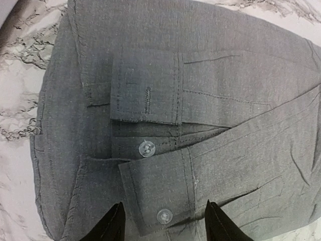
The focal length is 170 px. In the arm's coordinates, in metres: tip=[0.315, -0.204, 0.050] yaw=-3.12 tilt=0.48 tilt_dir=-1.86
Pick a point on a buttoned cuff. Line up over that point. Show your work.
Buttoned cuff: pixel (156, 186)
Going straight down, the gripper lands at: (160, 196)
Gap right in the image: about -0.003 m
Gap up in the image: about 0.008 m
Image right, in the arm's axes = (cos(yaw), sin(yaw)) = (cos(-3.12), sin(-3.12)) = (-1.000, -0.022)
Image up, in the arm's axes = (-sin(yaw), cos(yaw)) = (0.022, -1.000)
Move = gap right * image right + gap up * image up = -0.003 * (-1.000, -0.022) + 0.008 * (0.022, -1.000) = (0.003, -0.008) m
Target = tip + move = (0.315, -0.204) + (0.003, -0.008) = (0.318, -0.212) m
Length of the move = sqrt(0.003^2 + (-0.008)^2) = 0.009 m
Lined up already (within 0.02 m)? 0.009 < 0.02, so yes
